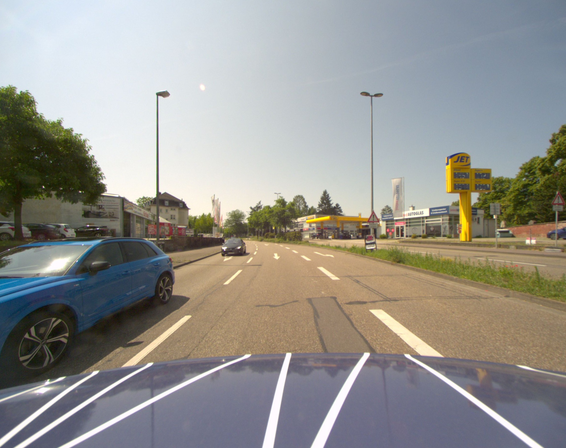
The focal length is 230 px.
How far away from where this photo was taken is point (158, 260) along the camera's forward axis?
556 cm

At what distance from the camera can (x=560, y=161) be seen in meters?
40.1

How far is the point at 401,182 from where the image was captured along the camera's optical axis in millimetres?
28490

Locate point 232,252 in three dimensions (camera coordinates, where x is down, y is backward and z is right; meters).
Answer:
(2.19, -17.81, -3.87)

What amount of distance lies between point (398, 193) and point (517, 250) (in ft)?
47.4

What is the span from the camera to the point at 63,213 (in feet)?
98.2

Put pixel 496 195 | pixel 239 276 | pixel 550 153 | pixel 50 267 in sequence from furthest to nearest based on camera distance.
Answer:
pixel 496 195 → pixel 550 153 → pixel 239 276 → pixel 50 267

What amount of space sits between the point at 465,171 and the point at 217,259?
73.7ft

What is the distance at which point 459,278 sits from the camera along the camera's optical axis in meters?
6.89

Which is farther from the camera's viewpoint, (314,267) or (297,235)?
(297,235)

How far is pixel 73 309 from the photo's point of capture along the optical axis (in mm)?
3136

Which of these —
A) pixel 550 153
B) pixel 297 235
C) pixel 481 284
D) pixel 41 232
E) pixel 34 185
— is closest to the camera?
pixel 481 284

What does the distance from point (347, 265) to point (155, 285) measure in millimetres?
9142

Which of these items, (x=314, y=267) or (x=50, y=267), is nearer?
(x=50, y=267)

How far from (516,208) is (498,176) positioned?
1929cm

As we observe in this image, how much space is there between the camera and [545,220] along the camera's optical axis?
112 feet

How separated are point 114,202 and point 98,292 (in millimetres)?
34408

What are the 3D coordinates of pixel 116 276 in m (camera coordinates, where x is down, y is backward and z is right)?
(0.92, -4.06, -2.90)

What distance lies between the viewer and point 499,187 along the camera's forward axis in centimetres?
6256

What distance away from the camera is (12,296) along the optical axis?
2.79 m

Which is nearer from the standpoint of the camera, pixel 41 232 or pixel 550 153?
pixel 41 232

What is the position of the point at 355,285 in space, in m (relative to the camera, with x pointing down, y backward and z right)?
(1.95, -7.09, 2.28)

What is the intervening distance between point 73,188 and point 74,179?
3.60 ft
